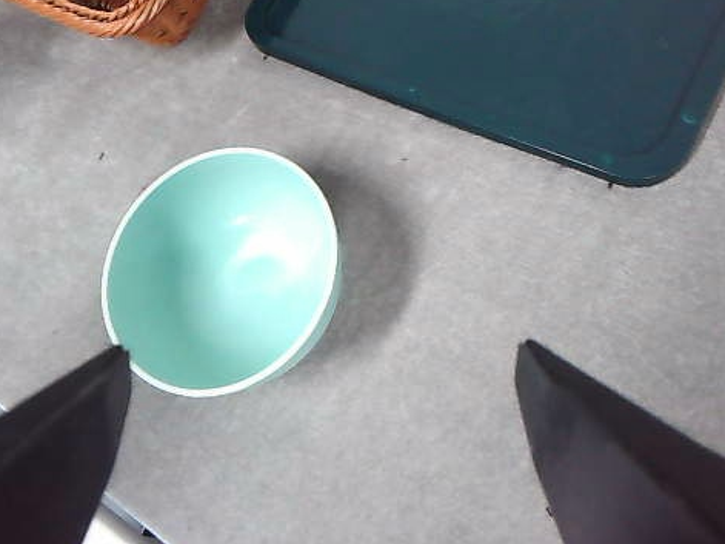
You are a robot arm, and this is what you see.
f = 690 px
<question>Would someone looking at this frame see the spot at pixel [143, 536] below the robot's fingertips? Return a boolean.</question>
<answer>True</answer>
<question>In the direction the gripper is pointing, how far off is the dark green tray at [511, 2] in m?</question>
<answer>0.297 m</answer>
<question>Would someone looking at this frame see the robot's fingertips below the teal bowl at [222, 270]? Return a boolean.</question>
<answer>True</answer>
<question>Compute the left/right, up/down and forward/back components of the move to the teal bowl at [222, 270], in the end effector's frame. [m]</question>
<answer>0.055 m to the left, 0.099 m down, 0.229 m forward</answer>
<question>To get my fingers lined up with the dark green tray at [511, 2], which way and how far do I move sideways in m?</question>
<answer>0.105 m to the right</answer>
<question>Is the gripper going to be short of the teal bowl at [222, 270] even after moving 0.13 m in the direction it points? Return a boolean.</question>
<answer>True</answer>
